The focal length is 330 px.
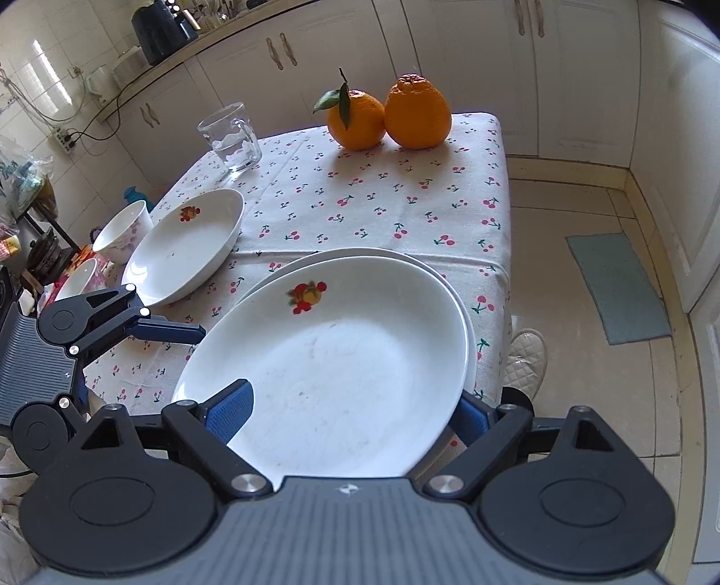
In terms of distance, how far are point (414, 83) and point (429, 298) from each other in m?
0.278

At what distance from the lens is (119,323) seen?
0.626 ft

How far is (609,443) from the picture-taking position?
0.062 metres

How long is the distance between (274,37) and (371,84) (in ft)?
1.290

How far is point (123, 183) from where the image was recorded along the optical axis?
1.527 meters

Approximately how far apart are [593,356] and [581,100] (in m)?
0.794

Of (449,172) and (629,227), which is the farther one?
(629,227)

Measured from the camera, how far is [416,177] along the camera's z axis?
32.9 cm

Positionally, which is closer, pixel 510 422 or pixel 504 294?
pixel 510 422

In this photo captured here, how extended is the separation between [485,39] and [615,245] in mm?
741

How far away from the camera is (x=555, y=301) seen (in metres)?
0.759

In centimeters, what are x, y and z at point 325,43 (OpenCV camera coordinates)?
(-8.0, -88.3, 85.2)

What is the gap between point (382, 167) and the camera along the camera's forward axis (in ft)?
1.180

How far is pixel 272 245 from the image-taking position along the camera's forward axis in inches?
12.95

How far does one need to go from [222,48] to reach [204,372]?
4.325 feet

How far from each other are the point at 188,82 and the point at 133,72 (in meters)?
0.447

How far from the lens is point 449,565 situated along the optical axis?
37 millimetres

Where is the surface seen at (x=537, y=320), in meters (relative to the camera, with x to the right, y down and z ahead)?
(0.476, 0.028, 0.750)

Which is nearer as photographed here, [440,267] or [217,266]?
[440,267]

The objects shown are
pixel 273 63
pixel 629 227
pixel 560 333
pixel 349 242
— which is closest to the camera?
pixel 349 242

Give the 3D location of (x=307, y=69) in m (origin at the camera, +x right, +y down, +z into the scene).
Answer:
(-0.150, -0.847, 0.953)

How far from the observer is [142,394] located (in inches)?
10.30

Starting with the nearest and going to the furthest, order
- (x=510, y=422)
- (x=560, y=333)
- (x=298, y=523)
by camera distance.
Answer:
1. (x=298, y=523)
2. (x=510, y=422)
3. (x=560, y=333)
